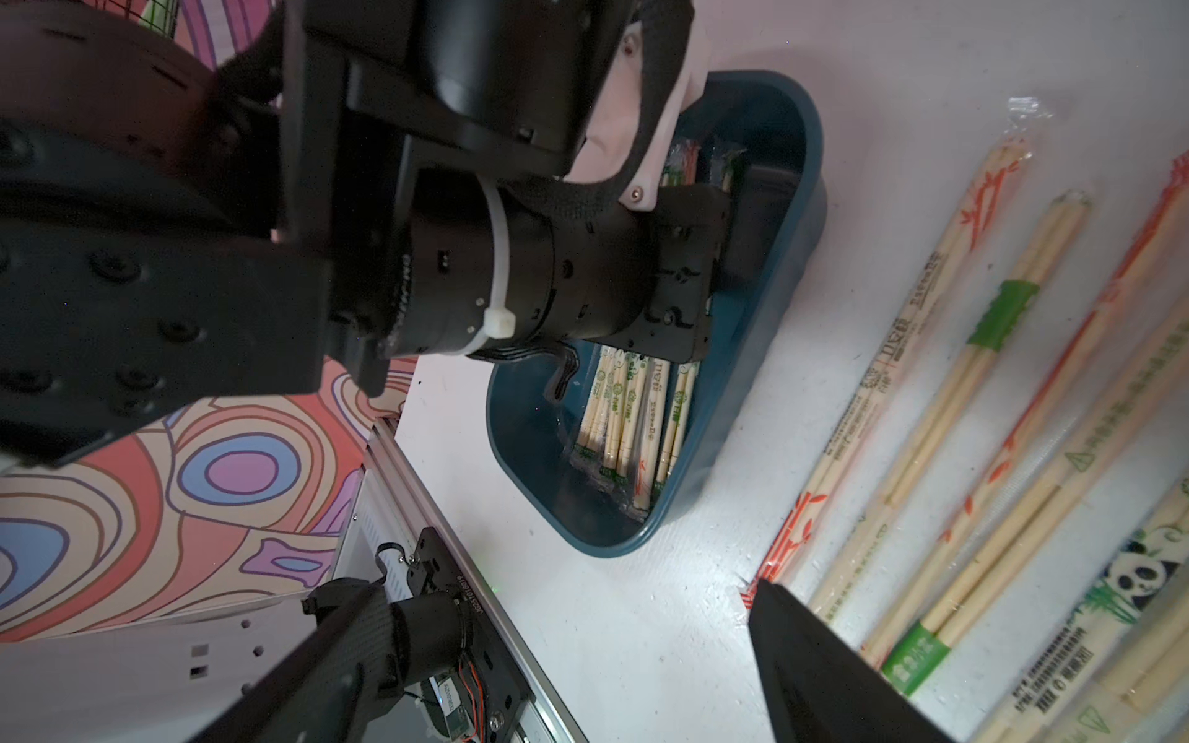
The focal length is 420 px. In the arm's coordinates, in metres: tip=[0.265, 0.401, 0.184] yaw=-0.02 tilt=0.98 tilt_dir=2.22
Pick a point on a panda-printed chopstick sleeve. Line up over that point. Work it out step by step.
Panda-printed chopstick sleeve: pixel (1067, 679)
Spot straight below the gripper: (797, 544)
Offset right in the picture ≈ 0.085 m
Offset up in the picture ≈ -0.034 m
Picture right, in the arm's axes = (cos(yaw), sin(yaw)) = (cos(-0.02), sin(-0.02)) = (1.000, -0.020)
Picture up, in the arm's axes = (-sin(yaw), cos(yaw)) = (0.020, 1.000)
Move = offset right * picture right + offset up * picture up = 0.085 * (1.000, -0.020) + (-0.034) * (0.020, 1.000) = (0.084, -0.036) m
Target = tip + move = (0.265, 0.401) + (0.084, -0.036) = (0.349, 0.365) m
Length of the move = sqrt(0.084^2 + (-0.036)^2) = 0.091 m
Already lined up (within 0.02 m)? 0.091 >= 0.02, so no
